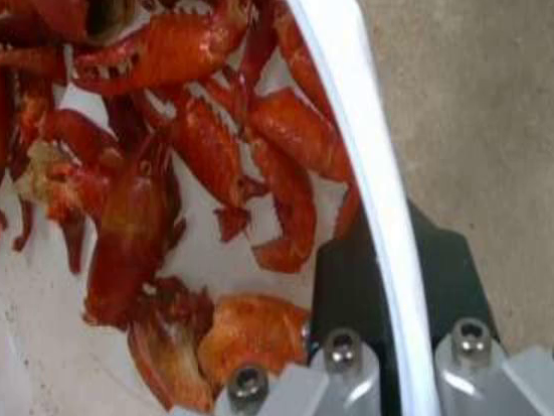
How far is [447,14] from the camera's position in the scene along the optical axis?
73.7 cm

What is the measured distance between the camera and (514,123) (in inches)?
27.10

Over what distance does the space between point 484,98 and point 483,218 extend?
5.37 inches

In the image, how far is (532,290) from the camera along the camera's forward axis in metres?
0.672

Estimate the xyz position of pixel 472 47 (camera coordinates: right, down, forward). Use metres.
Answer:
(0.298, -0.183, 0.719)

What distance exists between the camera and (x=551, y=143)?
66.3 centimetres

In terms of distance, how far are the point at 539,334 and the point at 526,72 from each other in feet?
0.942

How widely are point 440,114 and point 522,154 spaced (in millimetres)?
130

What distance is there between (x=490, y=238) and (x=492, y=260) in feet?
0.081

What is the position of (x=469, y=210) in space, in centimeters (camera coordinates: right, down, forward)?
(29.0, 0.3, 71.7)

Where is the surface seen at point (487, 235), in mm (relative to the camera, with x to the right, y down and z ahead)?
(313, 31, 704)

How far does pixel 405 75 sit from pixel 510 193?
0.703 ft

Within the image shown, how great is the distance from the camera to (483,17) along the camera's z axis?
2.334 ft

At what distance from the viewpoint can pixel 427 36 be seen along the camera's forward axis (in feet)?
2.469

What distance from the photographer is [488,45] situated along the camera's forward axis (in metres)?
0.708

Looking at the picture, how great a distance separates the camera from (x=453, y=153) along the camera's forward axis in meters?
0.730

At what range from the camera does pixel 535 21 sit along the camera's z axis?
67.4 centimetres
